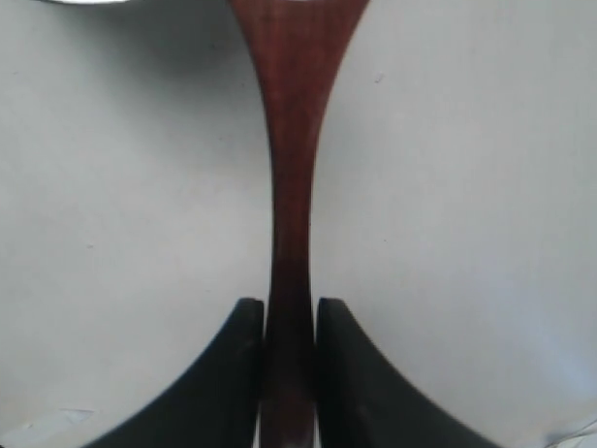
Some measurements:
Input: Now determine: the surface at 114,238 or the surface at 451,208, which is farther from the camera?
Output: surface at 451,208
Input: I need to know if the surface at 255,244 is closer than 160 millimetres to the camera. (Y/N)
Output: N
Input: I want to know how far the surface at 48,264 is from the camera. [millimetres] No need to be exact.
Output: 222
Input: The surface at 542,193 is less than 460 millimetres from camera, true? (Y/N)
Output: Y
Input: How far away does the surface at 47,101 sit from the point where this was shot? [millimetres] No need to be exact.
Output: 180
